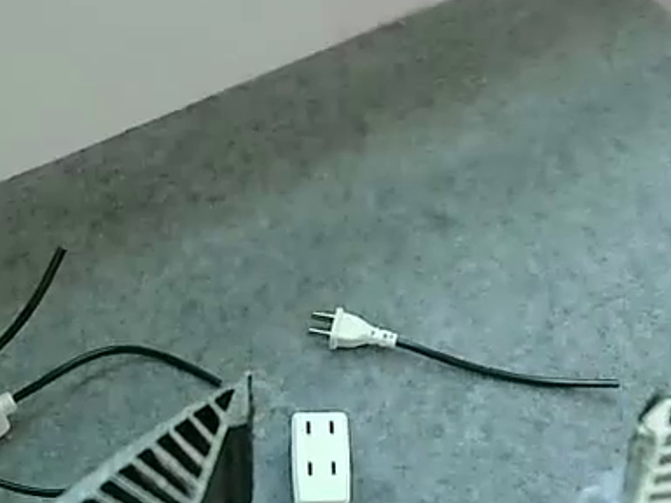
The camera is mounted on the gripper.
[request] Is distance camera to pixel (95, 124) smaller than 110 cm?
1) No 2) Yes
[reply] 2)
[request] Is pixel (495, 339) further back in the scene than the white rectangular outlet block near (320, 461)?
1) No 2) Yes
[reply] 2)
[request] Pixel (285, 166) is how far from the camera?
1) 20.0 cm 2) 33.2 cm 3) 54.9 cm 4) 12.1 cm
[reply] 3)
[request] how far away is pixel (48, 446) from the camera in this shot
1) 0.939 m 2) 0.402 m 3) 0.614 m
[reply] 2)
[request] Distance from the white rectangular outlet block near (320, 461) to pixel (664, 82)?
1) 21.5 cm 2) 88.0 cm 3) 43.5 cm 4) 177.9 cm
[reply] 3)
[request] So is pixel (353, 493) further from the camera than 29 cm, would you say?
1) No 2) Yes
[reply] 2)
